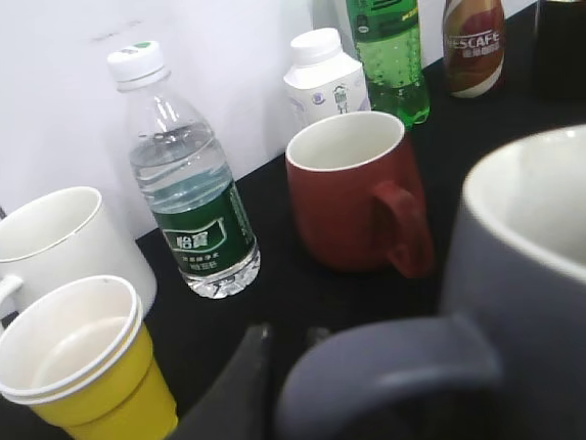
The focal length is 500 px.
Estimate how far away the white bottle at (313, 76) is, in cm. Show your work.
Real span ≈ 6.1 cm
Edge pixels: (285, 84), (360, 64)
Apparent span = √((360 - 285)² + (84 - 64)²) = 78 px
Distance from the camera = focal length × real span / apparent span = 500 × 6.1 / 78 = 39.1 cm
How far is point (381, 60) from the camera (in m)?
0.450
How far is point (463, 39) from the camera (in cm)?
48.9
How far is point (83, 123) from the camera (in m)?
0.384
